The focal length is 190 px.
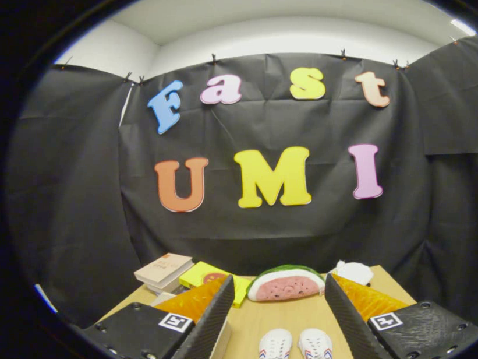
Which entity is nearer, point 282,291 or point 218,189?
point 282,291

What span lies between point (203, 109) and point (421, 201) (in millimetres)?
1335

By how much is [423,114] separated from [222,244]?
1.422m

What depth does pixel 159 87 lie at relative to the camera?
106.1 centimetres

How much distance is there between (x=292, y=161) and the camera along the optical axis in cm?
83.6

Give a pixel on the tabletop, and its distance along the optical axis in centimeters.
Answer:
[279, 321], 41.5 centimeters

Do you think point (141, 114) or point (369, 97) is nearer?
point (369, 97)

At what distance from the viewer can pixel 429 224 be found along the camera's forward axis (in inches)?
23.73

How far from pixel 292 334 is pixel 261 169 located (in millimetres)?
769

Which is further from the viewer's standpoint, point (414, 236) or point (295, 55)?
point (295, 55)

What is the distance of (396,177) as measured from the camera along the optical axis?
0.704 m

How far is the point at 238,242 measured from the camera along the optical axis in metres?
0.870

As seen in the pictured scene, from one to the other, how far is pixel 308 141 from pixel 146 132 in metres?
0.952

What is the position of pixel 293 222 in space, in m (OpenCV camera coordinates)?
(0.246, 0.228, 0.813)

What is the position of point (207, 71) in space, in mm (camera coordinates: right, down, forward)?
(-253, -785, 997)

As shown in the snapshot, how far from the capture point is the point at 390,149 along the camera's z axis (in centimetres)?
71.1

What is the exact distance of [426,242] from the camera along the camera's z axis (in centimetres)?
59.3

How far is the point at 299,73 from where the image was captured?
874mm
